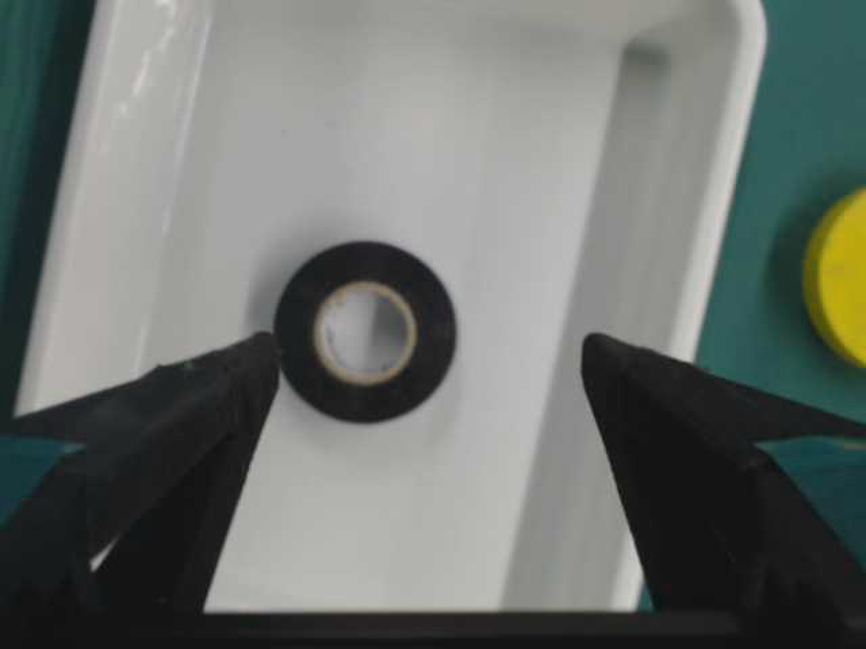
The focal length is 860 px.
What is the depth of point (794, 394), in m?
0.326
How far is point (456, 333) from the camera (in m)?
0.312
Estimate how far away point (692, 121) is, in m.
0.302
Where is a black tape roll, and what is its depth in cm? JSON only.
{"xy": [380, 267], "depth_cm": 31.2}
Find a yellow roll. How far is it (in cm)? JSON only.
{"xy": [834, 269], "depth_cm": 30.7}
